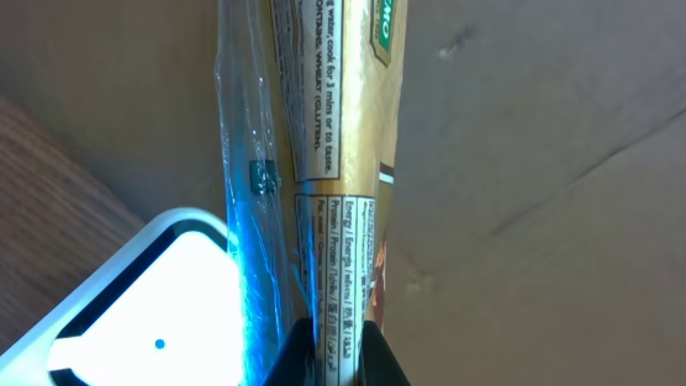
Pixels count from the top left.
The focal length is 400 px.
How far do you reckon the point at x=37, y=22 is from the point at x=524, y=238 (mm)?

Best guess: 340 mm.

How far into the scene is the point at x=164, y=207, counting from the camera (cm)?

It's about 28.7 cm away.

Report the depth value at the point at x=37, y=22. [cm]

Close to 25.8 cm.

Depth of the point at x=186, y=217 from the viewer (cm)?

It's about 18.5 cm away.

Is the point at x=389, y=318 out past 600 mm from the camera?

No

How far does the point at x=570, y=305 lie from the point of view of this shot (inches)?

It's about 10.0 in away.

